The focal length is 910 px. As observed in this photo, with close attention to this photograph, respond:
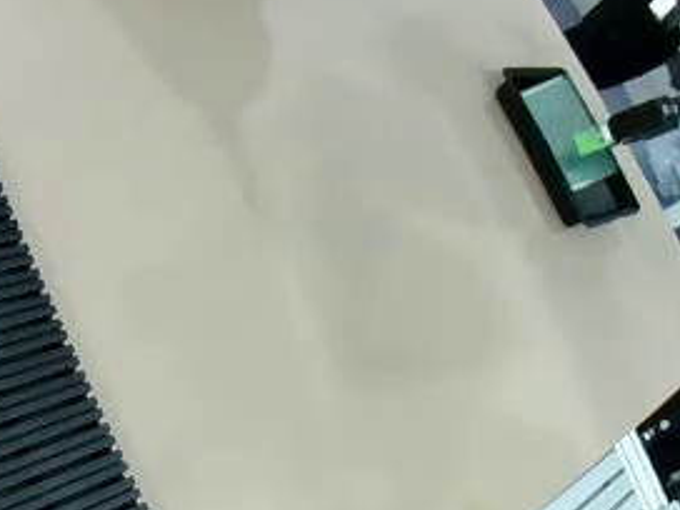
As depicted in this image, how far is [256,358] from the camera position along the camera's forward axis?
585 millimetres

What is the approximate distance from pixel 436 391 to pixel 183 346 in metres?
0.22

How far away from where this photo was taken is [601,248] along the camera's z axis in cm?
95.6

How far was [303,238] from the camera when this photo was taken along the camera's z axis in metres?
0.66

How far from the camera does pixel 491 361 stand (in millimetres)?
745

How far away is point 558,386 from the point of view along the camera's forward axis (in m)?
0.80

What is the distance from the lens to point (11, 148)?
20.92 inches

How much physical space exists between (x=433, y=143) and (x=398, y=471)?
0.33m

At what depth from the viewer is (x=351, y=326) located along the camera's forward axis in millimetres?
656

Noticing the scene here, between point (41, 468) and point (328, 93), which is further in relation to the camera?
point (328, 93)

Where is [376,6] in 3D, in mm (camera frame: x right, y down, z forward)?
(38, -247, 879)

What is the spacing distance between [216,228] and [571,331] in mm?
395

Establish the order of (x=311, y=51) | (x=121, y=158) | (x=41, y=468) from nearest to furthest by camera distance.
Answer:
(x=41, y=468) < (x=121, y=158) < (x=311, y=51)

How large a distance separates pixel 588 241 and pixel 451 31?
266mm

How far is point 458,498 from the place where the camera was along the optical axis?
64.9 cm

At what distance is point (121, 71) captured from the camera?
0.62m

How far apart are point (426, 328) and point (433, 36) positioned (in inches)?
13.97

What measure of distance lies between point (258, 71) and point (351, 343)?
0.765 ft

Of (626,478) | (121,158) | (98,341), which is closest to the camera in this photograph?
(98,341)

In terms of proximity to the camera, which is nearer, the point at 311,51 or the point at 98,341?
the point at 98,341

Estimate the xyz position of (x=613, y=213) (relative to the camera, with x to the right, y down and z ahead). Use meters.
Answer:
(0.297, -0.047, 0.956)

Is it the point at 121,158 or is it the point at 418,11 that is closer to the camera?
the point at 121,158

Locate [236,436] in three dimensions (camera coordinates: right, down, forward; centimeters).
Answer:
(-6.3, 11.1, 54.8)
